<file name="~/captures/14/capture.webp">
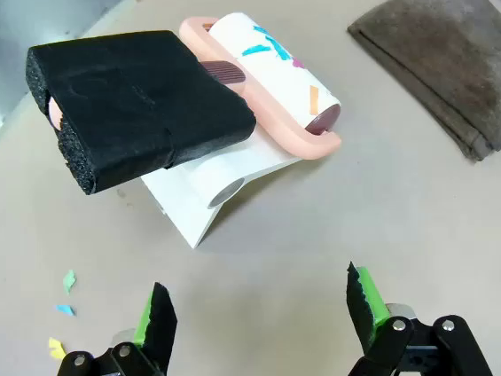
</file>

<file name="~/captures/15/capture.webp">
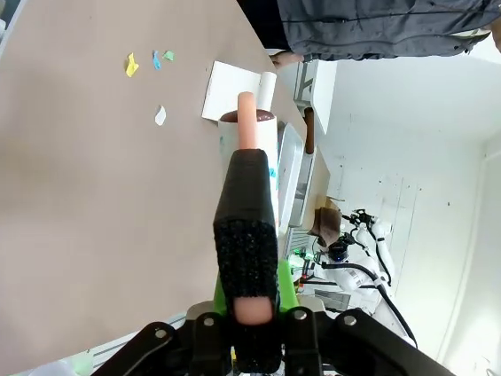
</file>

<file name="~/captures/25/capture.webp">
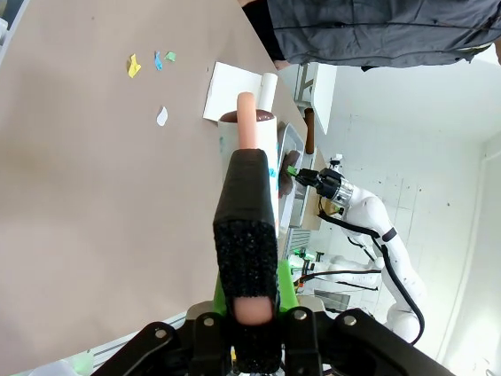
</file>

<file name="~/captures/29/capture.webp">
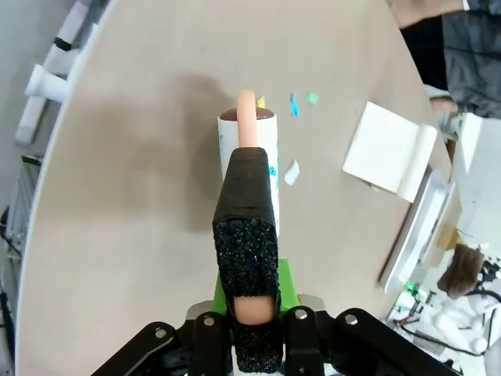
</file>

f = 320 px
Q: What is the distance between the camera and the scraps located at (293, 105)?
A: 12.4 inches
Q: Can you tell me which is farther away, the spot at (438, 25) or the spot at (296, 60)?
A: The spot at (438, 25)
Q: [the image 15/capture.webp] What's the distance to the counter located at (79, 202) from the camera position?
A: 12.2 inches
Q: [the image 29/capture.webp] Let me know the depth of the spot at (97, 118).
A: 7.5 inches
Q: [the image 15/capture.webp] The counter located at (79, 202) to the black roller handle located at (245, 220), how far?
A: 11.2 inches
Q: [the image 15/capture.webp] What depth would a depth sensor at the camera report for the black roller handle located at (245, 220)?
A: 3.5 inches
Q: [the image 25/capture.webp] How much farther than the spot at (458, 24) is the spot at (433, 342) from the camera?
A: 103.2 inches
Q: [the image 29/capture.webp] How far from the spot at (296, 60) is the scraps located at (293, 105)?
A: 1.8 inches
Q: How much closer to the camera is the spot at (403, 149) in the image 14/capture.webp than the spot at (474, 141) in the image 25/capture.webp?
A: 124.0 inches
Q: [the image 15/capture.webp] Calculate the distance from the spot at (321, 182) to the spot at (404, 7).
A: 90.5 inches
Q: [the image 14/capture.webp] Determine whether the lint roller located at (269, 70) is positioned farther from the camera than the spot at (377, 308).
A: Yes
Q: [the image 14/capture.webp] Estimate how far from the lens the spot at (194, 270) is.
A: 9.5 inches
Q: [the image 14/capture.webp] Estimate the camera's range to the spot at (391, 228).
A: 8.9 inches
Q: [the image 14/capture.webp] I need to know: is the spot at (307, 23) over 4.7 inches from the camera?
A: Yes
